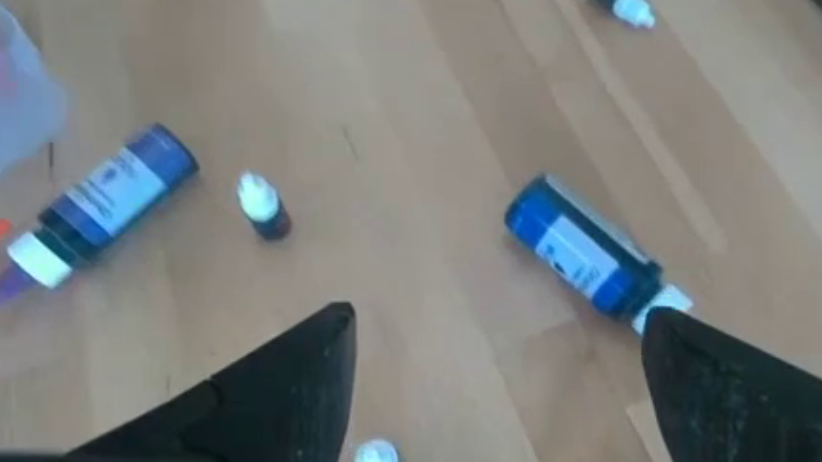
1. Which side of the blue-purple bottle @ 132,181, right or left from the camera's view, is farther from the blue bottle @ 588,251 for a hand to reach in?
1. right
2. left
2
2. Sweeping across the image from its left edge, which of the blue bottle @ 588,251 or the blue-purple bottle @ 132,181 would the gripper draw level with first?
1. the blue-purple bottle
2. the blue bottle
1
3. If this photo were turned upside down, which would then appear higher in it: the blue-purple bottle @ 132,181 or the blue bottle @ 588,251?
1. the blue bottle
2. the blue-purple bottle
1
